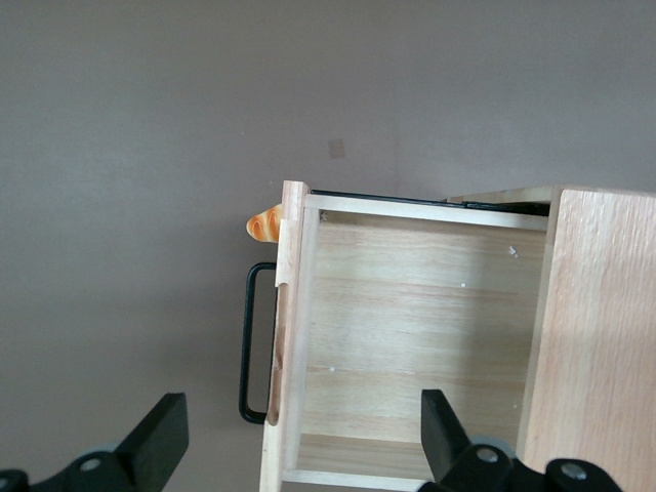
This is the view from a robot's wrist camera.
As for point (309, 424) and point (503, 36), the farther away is point (503, 36).
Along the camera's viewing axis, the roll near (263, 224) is 612 mm out.
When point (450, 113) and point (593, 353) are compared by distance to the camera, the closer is point (593, 353).
